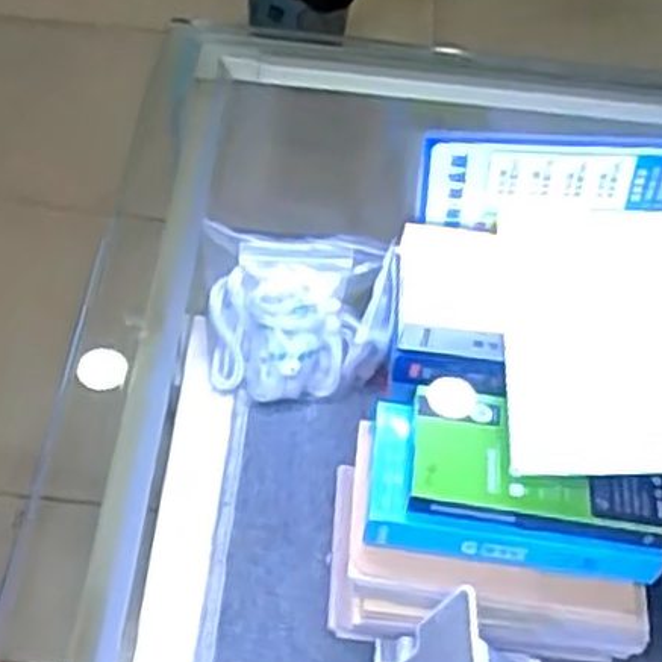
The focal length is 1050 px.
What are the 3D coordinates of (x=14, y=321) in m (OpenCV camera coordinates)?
(-0.641, -0.019, 2.110)

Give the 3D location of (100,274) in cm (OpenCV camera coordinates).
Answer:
(-44.6, -10.9, 202.1)

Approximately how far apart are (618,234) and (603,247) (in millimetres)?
17

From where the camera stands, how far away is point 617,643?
0.693m

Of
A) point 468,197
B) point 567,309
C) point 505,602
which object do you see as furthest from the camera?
point 567,309

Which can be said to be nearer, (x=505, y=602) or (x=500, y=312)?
(x=505, y=602)

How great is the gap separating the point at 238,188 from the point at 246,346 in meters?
0.134

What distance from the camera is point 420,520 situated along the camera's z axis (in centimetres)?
67.7

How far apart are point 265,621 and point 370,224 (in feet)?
1.011

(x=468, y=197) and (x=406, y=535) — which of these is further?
(x=468, y=197)

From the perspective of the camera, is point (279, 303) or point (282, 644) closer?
point (282, 644)

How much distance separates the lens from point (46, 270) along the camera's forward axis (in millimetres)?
2040

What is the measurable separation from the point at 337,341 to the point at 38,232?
1332mm

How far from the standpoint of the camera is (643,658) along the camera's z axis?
0.728m

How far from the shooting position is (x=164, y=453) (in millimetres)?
880

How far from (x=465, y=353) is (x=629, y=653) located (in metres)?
0.225

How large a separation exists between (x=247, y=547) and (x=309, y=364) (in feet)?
0.495

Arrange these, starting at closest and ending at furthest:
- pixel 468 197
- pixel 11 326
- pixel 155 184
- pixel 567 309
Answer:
pixel 468 197 → pixel 567 309 → pixel 155 184 → pixel 11 326

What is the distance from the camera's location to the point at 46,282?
2052 mm

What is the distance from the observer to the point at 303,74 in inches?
26.53

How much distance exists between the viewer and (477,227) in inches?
31.17

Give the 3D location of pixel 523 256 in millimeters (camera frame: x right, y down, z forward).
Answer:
(149, -58, 820)

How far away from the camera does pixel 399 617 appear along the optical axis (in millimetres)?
687
